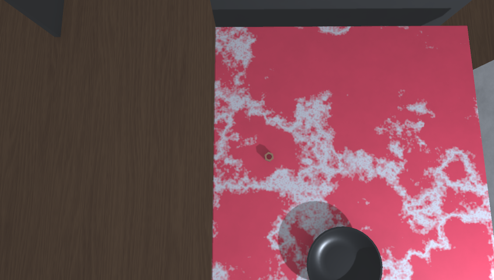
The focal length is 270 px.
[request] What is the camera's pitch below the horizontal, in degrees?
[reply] 82 degrees.
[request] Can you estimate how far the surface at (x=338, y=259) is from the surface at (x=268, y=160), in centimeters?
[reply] 21.7 centimeters.
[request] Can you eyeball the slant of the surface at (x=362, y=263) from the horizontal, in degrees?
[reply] 20 degrees.
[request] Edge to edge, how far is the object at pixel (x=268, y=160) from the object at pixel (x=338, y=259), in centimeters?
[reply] 15.5 centimeters.
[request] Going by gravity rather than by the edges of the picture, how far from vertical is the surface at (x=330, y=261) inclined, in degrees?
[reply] 90 degrees.
